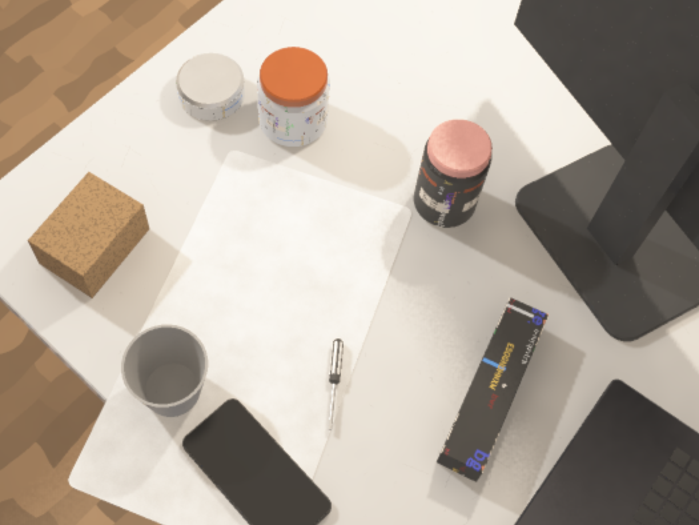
- How far is the screwdriver at (334, 373) from where the picture was taken?
- 1077 millimetres.
- How far away does the box at (89, 233) sit from the point where this was shot?
- 1081 millimetres.
- does pixel (220, 317) sit further than 2300 millimetres away from the lens
- No.
